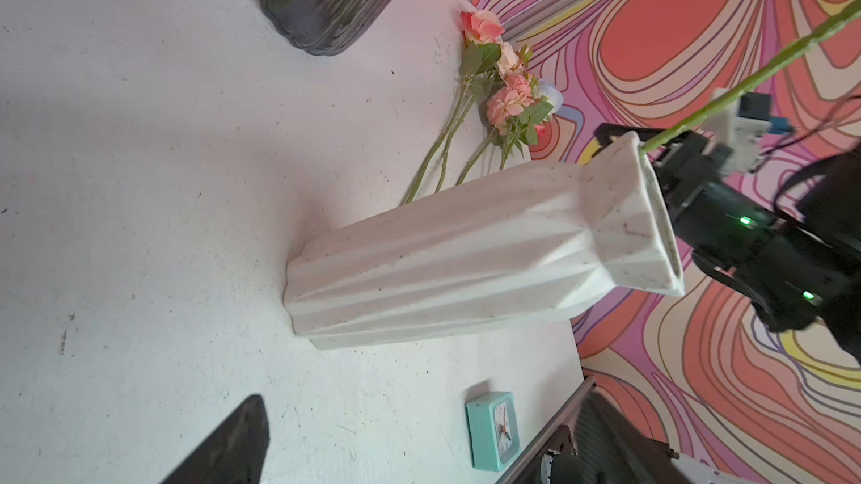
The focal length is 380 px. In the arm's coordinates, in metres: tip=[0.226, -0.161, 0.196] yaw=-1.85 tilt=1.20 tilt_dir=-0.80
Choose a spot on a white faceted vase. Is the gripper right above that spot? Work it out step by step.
White faceted vase: at (508, 250)
Spot straight below the gripper: (134, 418)
Offset right in the picture ≈ 0.073 m
Offset up in the picture ≈ 0.065 m
Picture right, in the arm's axes = (cos(yaw), sin(yaw)) = (cos(-1.85), sin(-1.85)) = (-0.276, -0.961)
Picture up, in the arm's axes = (-sin(yaw), cos(yaw)) = (0.961, -0.276)
Move = offset right · picture right + offset up · picture up = 0.073 · (-0.276, -0.961) + 0.065 · (0.961, -0.276) = (0.042, -0.088) m
New position = tip + move = (0.226, -0.161) + (0.042, -0.088) = (0.268, -0.249) m
Length of the move = √(0.042² + (-0.088)²) = 0.098 m
Lined up (within 0.02 m)? 0.098 ≥ 0.02, so no
